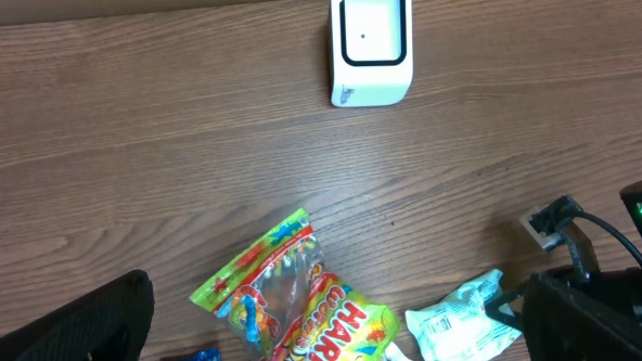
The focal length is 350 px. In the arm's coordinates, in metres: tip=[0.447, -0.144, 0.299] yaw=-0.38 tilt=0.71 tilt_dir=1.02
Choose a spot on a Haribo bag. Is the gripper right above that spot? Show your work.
Haribo bag: at (300, 307)
Where the gripper would land: (293, 264)
Gap right in the image: about 0.009 m
Gap up in the image: about -0.041 m
Image right, in the arm's axes = (cos(yaw), sin(yaw)) = (cos(-0.38), sin(-0.38)) = (0.929, -0.371)
Image up, in the arm's axes = (-sin(yaw), cos(yaw)) = (0.371, 0.929)
Move = gap right * image right + gap up * image up = 0.009 * (0.929, -0.371) + (-0.041) * (0.371, 0.929) = (-0.007, -0.041) m
New position = tip + move = (0.447, -0.144) + (-0.007, -0.041) = (0.440, -0.185) m
Length of the move = sqrt((-0.007)^2 + (-0.041)^2) = 0.042 m
Lined up (within 0.02 m)? 0.042 >= 0.02, so no
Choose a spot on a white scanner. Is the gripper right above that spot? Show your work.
White scanner: at (370, 40)
Where the gripper would land: (293, 264)
Gap right in the image: about 0.073 m
Gap up in the image: about 0.233 m
Image right, in the arm's axes = (cos(yaw), sin(yaw)) = (cos(-0.38), sin(-0.38)) = (0.929, -0.371)
Image up, in the arm's axes = (-sin(yaw), cos(yaw)) = (0.371, 0.929)
Move = gap right * image right + gap up * image up = 0.073 * (0.929, -0.371) + 0.233 * (0.371, 0.929) = (0.154, 0.189) m
New position = tip + move = (0.447, -0.144) + (0.154, 0.189) = (0.601, 0.045) m
Length of the move = sqrt(0.154^2 + 0.189^2) = 0.244 m
Lined up (within 0.02 m)? 0.244 >= 0.02, so no
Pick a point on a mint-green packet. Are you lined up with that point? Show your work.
Mint-green packet: at (462, 323)
Where the gripper would land: (293, 264)
Gap right in the image: about 0.178 m
Gap up in the image: about -0.059 m
Image right, in the arm's axes = (cos(yaw), sin(yaw)) = (cos(-0.38), sin(-0.38)) = (0.929, -0.371)
Image up, in the arm's axes = (-sin(yaw), cos(yaw)) = (0.371, 0.929)
Move = gap right * image right + gap up * image up = 0.178 * (0.929, -0.371) + (-0.059) * (0.371, 0.929) = (0.143, -0.121) m
New position = tip + move = (0.447, -0.144) + (0.143, -0.121) = (0.590, -0.265) m
Length of the move = sqrt(0.143^2 + (-0.121)^2) = 0.187 m
Lined up (within 0.02 m)? 0.187 >= 0.02, so no
